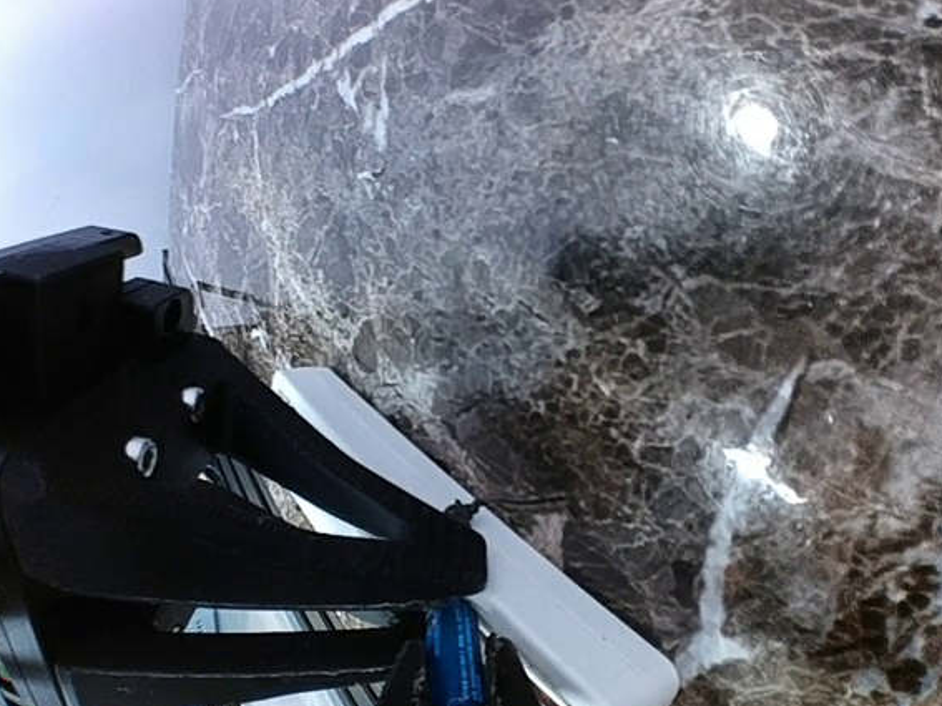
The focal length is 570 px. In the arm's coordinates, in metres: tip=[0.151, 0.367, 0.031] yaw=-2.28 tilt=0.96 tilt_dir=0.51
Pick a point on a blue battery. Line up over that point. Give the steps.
Blue battery: at (456, 653)
Where the gripper would land: (458, 662)
Gap right in the picture ≈ 0.002 m
Gap up in the picture ≈ 0.004 m
Picture right, in the arm's axes = (cos(yaw), sin(yaw)) = (cos(-2.28), sin(-2.28)) = (-0.651, -0.759)
Picture up, in the arm's axes = (-sin(yaw), cos(yaw)) = (0.759, -0.651)
Move = gap right · picture right + gap up · picture up = 0.002 · (-0.651, -0.759) + 0.004 · (0.759, -0.651) = (0.002, -0.004) m
Goal = tip + move = (0.151, 0.367) + (0.002, -0.004) = (0.153, 0.363) m
Distance to move = √(0.002² + (-0.004)²) = 0.004 m
Already lined up (within 0.02 m)? 0.004 < 0.02, so yes
